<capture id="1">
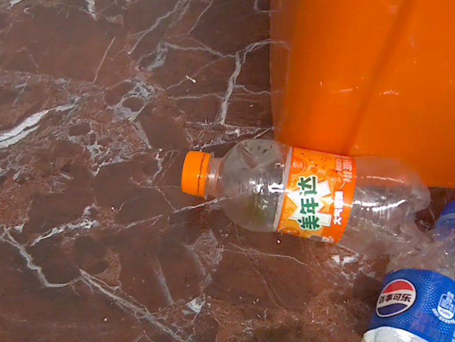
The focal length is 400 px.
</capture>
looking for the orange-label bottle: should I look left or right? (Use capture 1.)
right

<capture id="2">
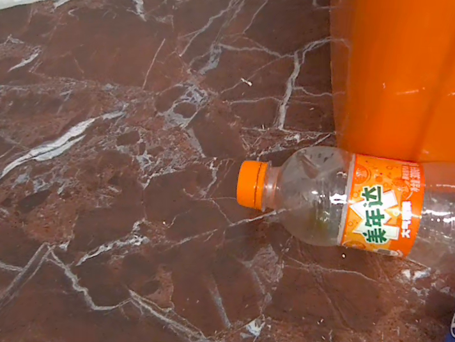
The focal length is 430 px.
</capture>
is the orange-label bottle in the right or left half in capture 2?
right

